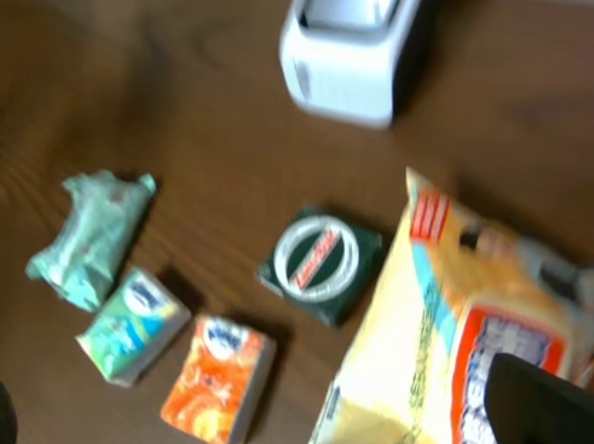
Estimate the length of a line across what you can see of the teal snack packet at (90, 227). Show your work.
True size ≈ 11.0 cm
Endpoints: (60, 295), (113, 176)
Size in pixels = sqrt((113 - 60)^2 + (295 - 176)^2) = 130 px
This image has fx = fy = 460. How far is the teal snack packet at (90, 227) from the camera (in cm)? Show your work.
Distance = focal length * true size / size in pixels = 460 * 11.0 / 130 = 38.9 cm
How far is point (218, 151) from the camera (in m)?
0.40
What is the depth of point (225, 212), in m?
0.37
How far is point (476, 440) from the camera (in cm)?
21.0
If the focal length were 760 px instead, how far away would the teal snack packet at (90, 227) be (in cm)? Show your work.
Distance = focal length * true size / size in pixels = 760 * 11.0 / 130 = 64.3 cm
